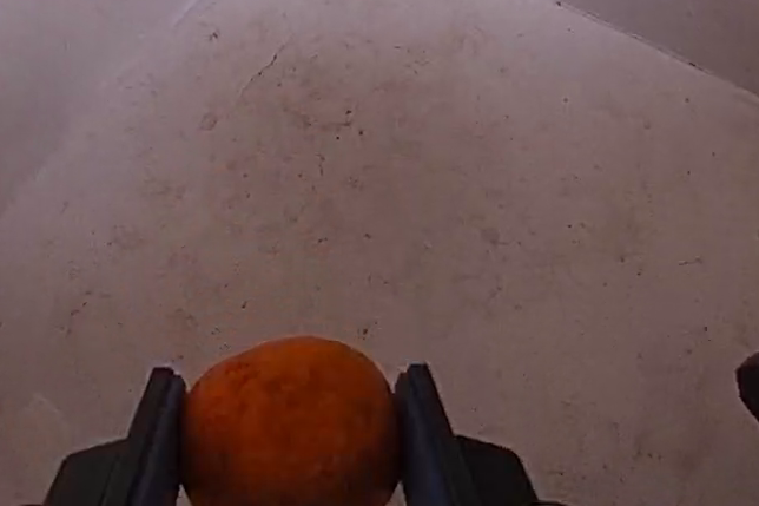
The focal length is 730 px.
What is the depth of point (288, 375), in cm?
10.8
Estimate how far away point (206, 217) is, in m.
0.213
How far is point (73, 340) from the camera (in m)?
0.201
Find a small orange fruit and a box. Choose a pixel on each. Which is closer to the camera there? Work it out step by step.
Small orange fruit: pixel (286, 433), depth ≈ 10.2 cm
Box: pixel (417, 7), depth ≈ 24.0 cm
Comparison: 10.2 < 24.0
Closer to the camera: small orange fruit
